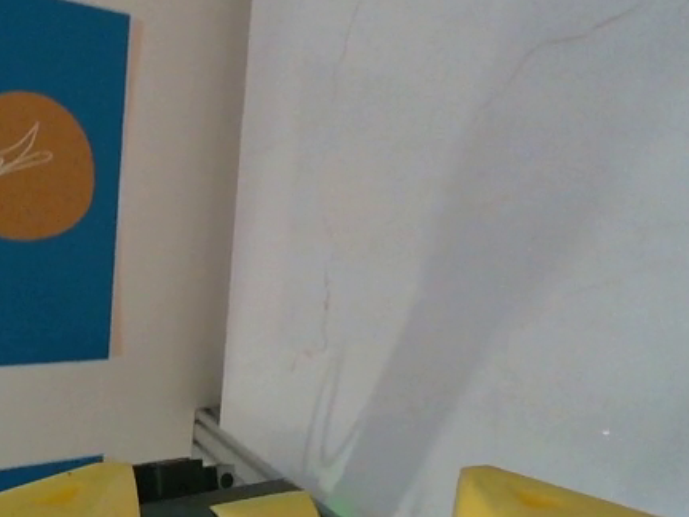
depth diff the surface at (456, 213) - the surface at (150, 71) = -24 centimetres
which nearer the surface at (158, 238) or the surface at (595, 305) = The surface at (595, 305)
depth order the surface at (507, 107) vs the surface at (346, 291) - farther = The surface at (346, 291)
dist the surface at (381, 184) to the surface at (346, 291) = 11 centimetres
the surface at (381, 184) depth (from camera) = 56 centimetres
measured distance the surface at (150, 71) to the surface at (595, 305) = 57 centimetres
